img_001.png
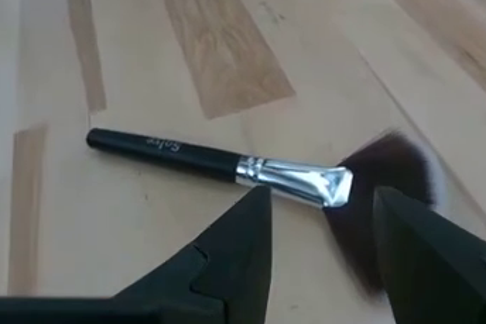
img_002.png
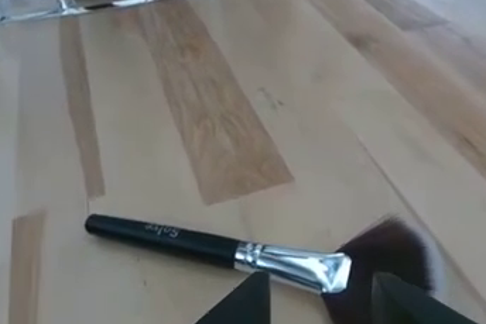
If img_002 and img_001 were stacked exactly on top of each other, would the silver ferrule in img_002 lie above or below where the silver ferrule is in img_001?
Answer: below
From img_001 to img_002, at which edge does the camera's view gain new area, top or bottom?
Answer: top
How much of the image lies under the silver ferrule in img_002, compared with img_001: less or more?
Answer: less
